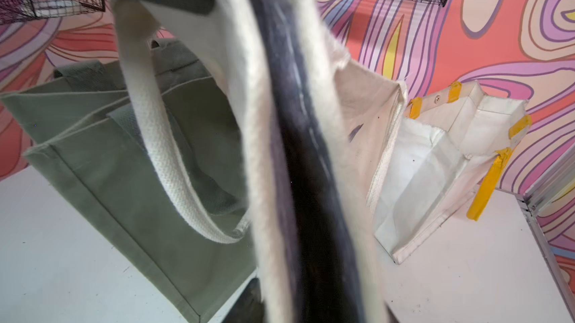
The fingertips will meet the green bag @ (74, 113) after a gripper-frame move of 23.6 cm to the left, 2.8 cm up and 15.4 cm forward.
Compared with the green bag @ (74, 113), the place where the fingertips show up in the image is lower.
